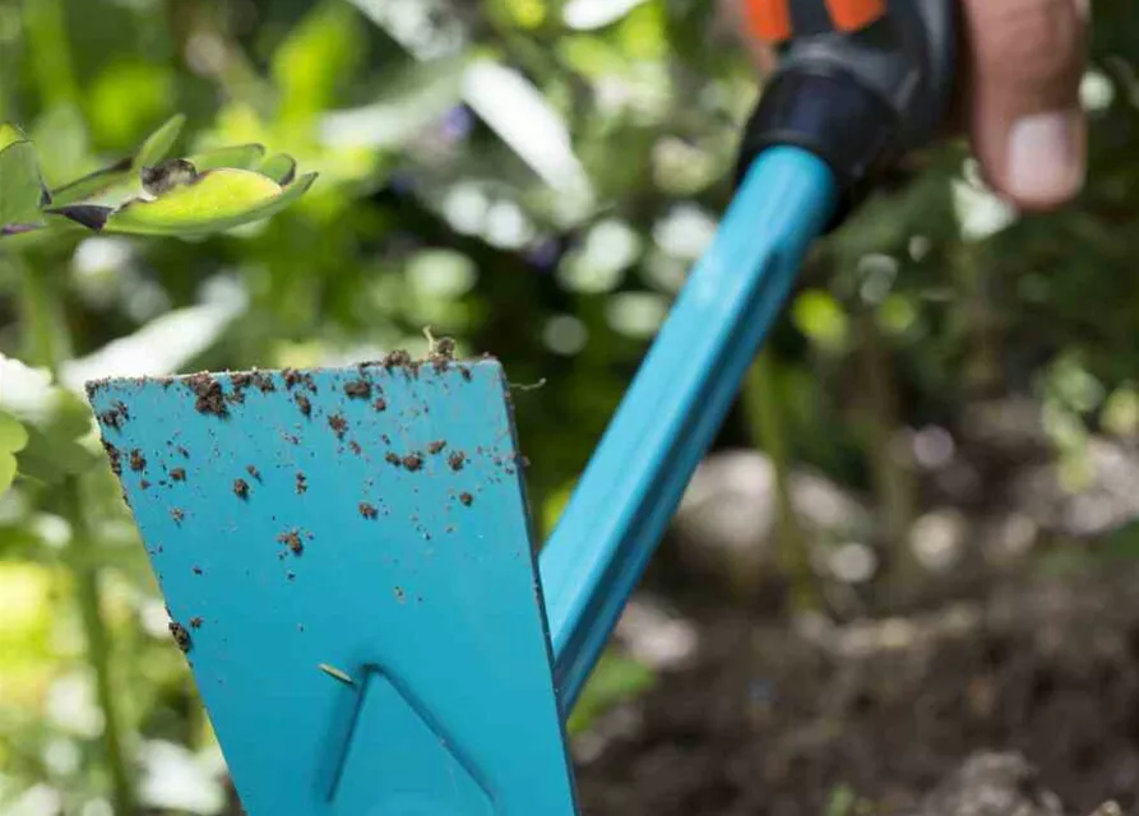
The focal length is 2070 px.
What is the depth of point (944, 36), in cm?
45.0
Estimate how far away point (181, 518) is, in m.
0.359
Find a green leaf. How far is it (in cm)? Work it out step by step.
Position in the image: (195, 205)
Edges: (52, 211), (310, 185)
Apparent size = sqrt((310 - 52)^2 + (211 - 185)^2) = 259 px
Physical size ≈ 4.2 cm
Depth = focal length * physical size / apparent size = 2070 * 4.2 / 259 = 33.6 cm
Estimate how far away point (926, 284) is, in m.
0.564
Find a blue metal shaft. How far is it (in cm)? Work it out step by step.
Position in the image: (677, 407)
Edges: (563, 713), (804, 151)
Apparent size = sqrt((804 - 563)^2 + (713 - 151)^2) = 611 px
Physical size ≈ 11.7 cm
Depth = focal length * physical size / apparent size = 2070 * 11.7 / 611 = 39.6 cm
